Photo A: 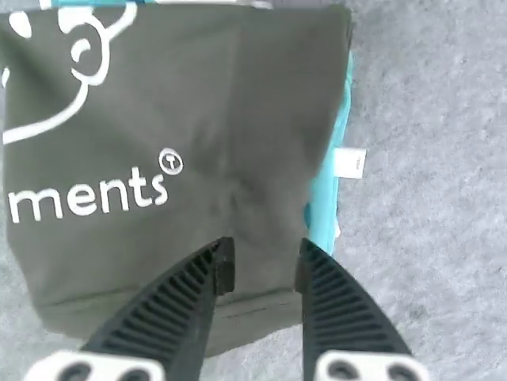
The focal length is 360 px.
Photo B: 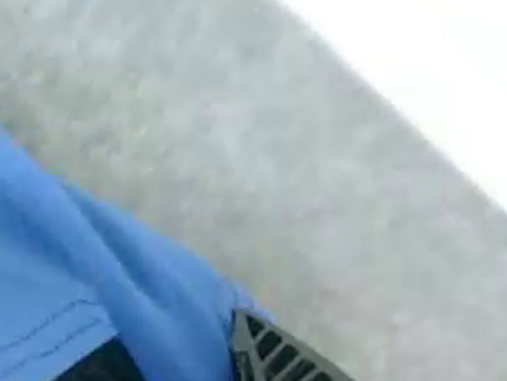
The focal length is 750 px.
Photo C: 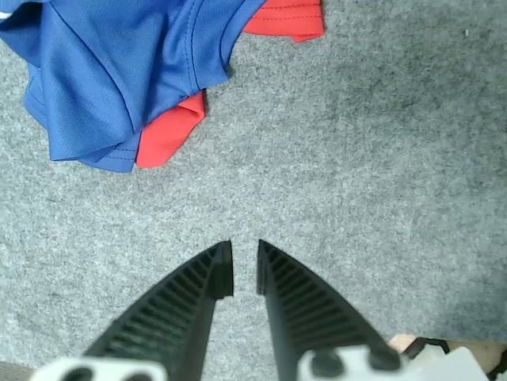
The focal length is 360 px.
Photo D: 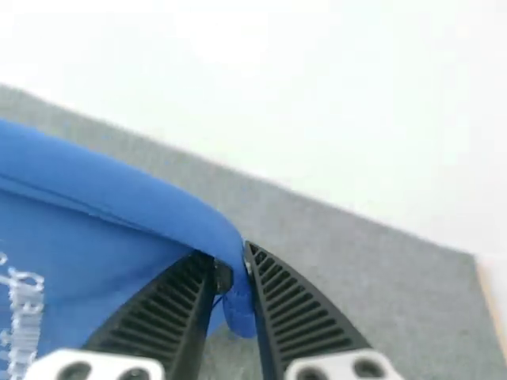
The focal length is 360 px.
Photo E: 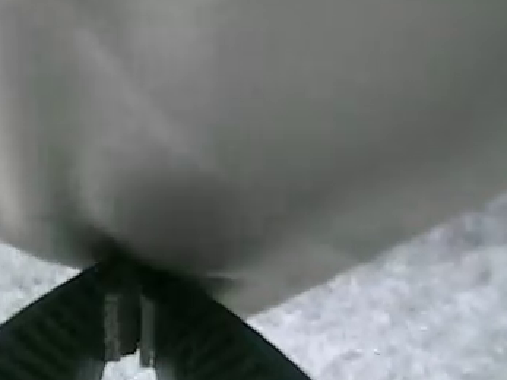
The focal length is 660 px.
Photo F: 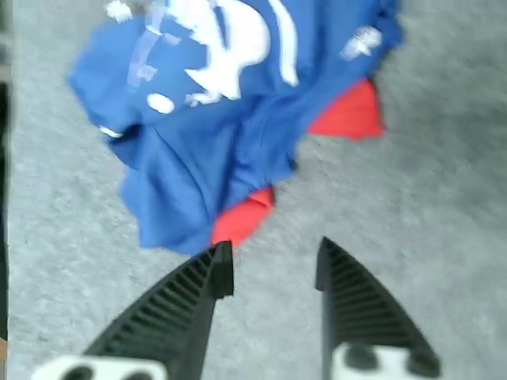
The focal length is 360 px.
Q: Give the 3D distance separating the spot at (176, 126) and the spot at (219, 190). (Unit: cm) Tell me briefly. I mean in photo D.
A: Just about 12.2 centimetres.
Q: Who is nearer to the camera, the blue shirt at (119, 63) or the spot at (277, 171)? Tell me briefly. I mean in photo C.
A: the blue shirt at (119, 63)
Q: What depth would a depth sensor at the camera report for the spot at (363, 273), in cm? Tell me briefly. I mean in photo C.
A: 24.4 centimetres from the camera.
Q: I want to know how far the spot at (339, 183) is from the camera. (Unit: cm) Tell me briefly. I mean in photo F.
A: About 24.8 centimetres.
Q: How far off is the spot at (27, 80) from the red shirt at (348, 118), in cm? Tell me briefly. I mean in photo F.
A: Around 32.5 centimetres.
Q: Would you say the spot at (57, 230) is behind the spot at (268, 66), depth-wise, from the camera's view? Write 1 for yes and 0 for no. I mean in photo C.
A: 1
